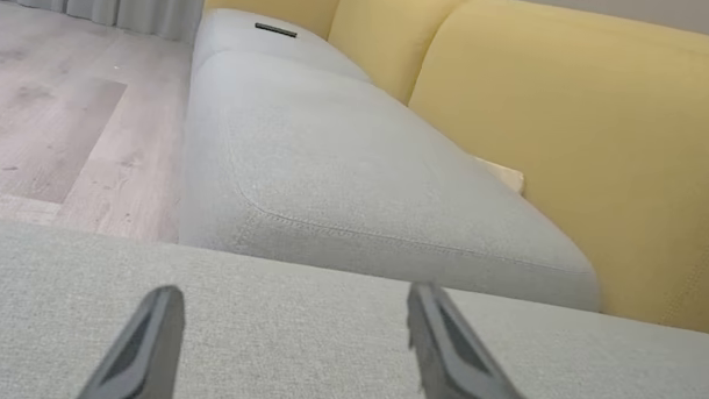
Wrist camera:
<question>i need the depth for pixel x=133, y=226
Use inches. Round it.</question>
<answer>That's 47 inches.</answer>
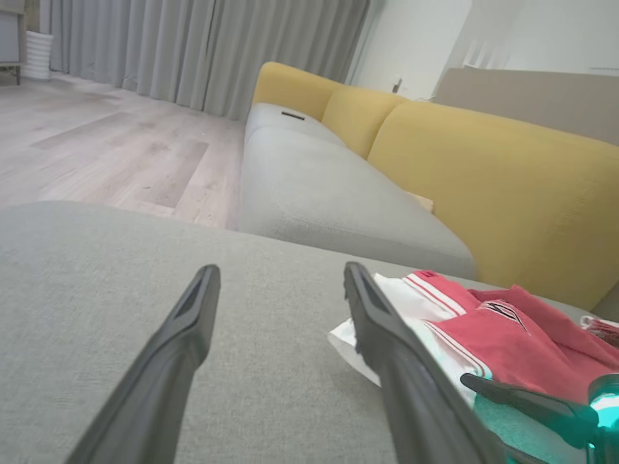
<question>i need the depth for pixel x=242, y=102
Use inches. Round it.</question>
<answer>That's 139 inches.</answer>
